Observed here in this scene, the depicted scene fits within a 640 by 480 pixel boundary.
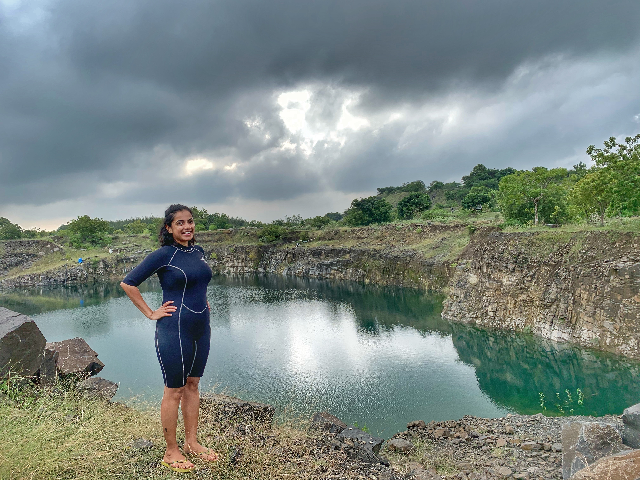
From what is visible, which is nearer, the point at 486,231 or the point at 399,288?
the point at 486,231

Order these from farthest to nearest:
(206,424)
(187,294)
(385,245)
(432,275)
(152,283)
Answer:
(152,283), (385,245), (432,275), (206,424), (187,294)

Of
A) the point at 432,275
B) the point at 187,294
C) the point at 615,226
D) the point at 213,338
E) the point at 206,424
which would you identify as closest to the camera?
the point at 187,294

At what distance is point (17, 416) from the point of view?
3414mm

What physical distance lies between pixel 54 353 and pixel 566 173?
80.7 ft

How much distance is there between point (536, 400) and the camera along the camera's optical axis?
10.8 m

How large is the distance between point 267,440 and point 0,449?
246 cm

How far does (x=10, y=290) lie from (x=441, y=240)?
5242 cm

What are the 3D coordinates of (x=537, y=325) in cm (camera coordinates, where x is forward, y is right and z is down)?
(1547, 969, 380)

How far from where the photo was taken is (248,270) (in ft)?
172

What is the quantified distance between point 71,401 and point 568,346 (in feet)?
52.8

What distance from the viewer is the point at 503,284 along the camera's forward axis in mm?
17312

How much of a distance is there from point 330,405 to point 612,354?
10.1m

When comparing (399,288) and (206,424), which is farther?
(399,288)

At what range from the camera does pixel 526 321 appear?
16047 millimetres

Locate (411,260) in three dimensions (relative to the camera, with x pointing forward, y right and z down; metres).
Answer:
(31.44, 8.27, 1.88)

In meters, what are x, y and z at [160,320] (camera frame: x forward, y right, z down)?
(3.02, -1.39, 0.70)

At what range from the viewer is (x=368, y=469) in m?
4.10

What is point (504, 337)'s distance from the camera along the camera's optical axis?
16.1 meters

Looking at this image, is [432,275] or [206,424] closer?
[206,424]

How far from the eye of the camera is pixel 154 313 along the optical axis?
302 cm

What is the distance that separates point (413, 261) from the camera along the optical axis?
1230 inches

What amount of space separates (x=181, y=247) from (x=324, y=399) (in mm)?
8921
